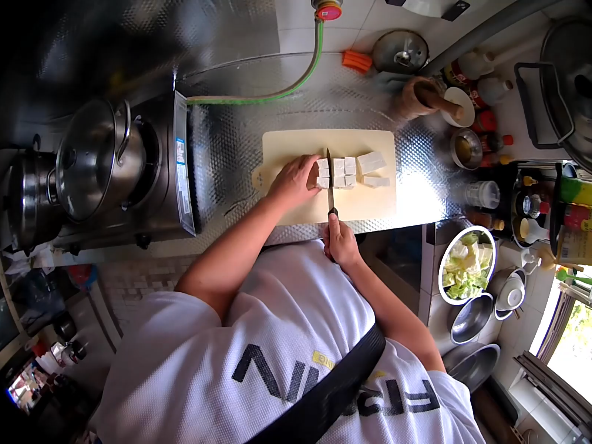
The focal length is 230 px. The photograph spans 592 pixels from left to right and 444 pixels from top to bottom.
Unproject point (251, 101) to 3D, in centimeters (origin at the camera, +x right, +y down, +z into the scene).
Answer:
(-12.0, -30.7, 52.0)

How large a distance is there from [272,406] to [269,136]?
54.7 cm

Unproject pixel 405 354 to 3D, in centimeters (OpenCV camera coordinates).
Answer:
(14.6, 18.2, 24.8)

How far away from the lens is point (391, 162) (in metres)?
0.555

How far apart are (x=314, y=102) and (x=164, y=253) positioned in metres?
1.224

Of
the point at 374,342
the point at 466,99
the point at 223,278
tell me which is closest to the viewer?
the point at 374,342

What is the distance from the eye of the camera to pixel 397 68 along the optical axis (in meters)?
0.463

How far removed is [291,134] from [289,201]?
193 millimetres

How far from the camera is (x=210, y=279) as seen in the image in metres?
0.321

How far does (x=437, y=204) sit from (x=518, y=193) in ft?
0.996

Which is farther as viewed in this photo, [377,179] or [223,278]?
[377,179]

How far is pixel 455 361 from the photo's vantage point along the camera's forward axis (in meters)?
0.599

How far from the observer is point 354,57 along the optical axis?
0.485 metres

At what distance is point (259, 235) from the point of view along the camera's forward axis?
0.415m

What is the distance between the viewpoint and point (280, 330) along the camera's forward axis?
8.33 inches

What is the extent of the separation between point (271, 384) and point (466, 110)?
2.588ft

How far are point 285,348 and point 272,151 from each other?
464 mm

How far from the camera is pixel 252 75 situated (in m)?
0.517

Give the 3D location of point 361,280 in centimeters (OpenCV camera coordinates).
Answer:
(12.6, 11.4, 41.7)

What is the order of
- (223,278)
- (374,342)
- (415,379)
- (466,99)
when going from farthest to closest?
(466,99) → (223,278) → (374,342) → (415,379)

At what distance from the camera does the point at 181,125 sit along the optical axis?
47.9cm

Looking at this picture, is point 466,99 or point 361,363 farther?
point 466,99

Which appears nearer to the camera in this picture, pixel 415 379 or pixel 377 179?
pixel 415 379
